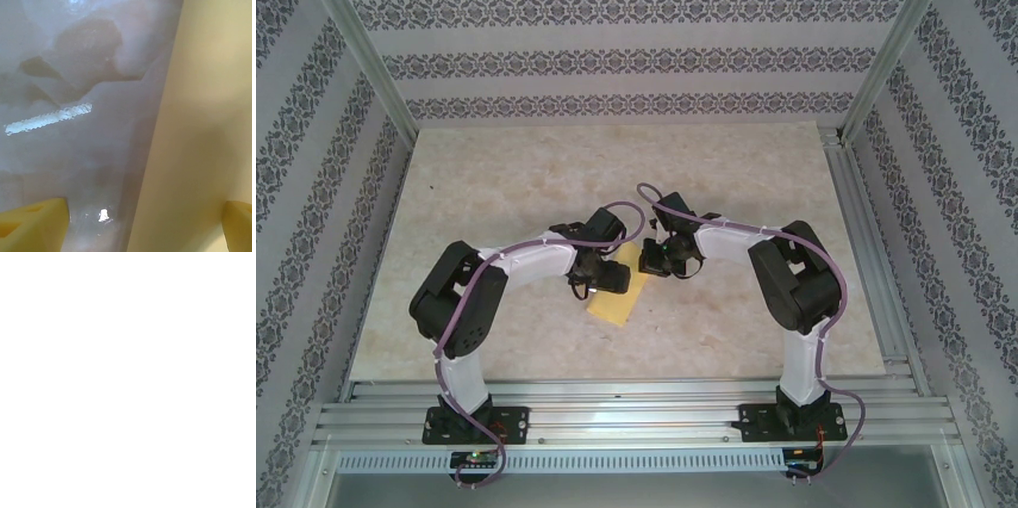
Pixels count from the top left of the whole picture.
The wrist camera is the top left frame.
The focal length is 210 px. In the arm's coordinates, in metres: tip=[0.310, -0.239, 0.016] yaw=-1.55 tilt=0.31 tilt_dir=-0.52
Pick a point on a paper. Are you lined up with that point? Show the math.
Paper: at (233, 108)
Where the gripper would land: (144, 208)
Offset right in the image: about 0.037 m
Offset up in the image: about 0.044 m
Image right, in the arm's axes = (cos(yaw), sin(yaw)) = (cos(-1.55), sin(-1.55)) = (0.021, -1.000)
Image up, in the arm's axes = (-sin(yaw), cos(yaw)) = (1.000, 0.021)
Move = offset right * image right + offset up * image up = 0.037 * (0.021, -1.000) + 0.044 * (1.000, 0.021) = (0.045, -0.036) m
New position = tip + move = (0.310, -0.239) + (0.045, -0.036) = (0.355, -0.275) m
Distance to move = sqrt(0.045^2 + (-0.036)^2) = 0.058 m
Lined up (within 0.02 m)? 0.058 >= 0.02, so no
